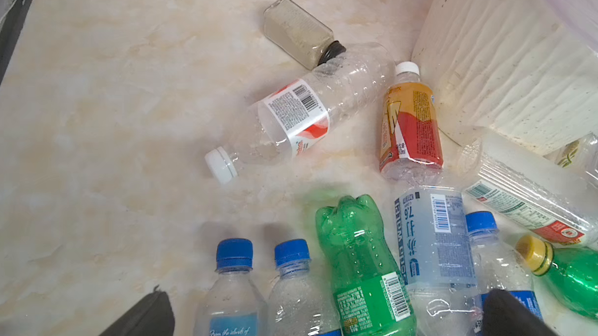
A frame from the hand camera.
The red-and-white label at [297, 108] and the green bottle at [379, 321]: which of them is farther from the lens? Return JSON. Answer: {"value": "red-and-white label"}
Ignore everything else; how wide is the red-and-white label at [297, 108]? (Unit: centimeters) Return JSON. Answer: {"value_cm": 4.5}
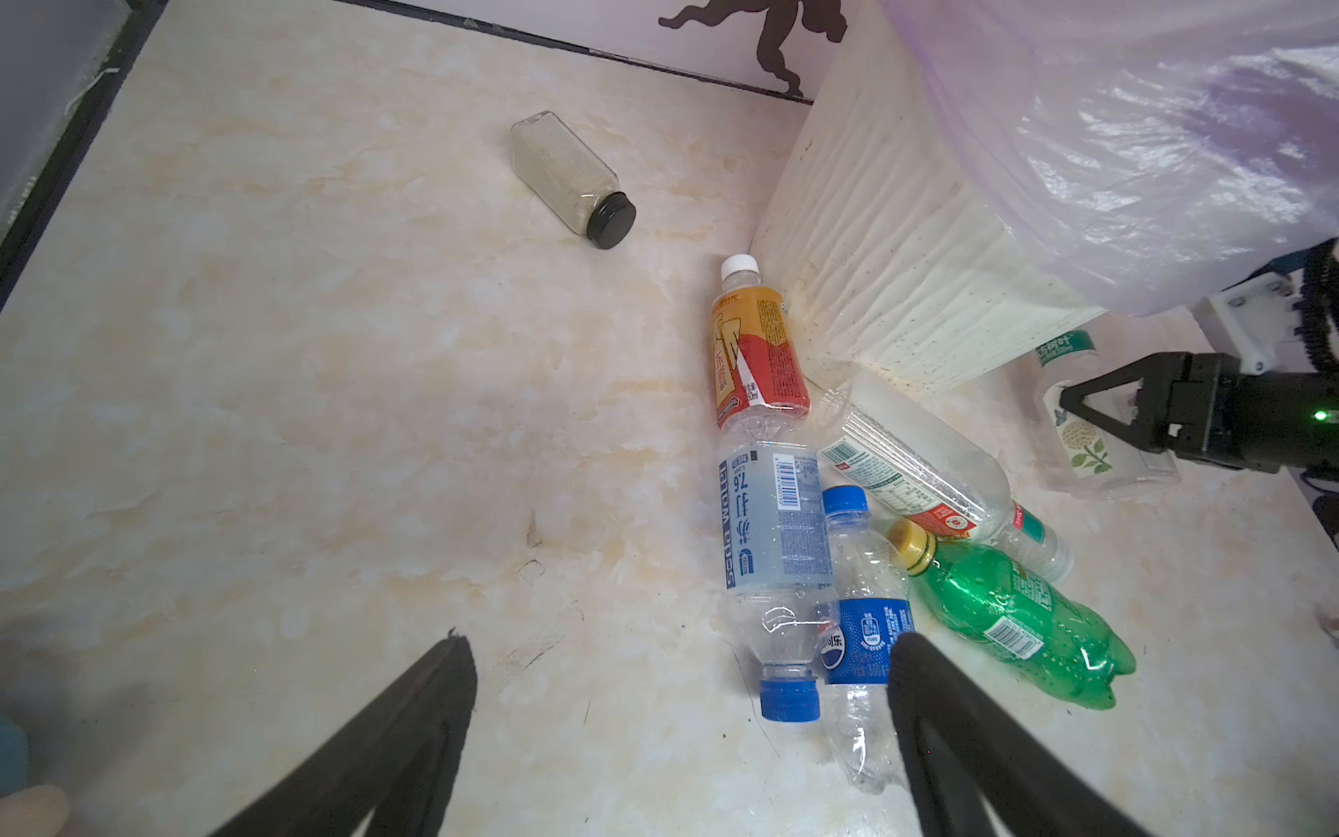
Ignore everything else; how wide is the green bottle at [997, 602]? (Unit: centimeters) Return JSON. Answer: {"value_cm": 5.2}
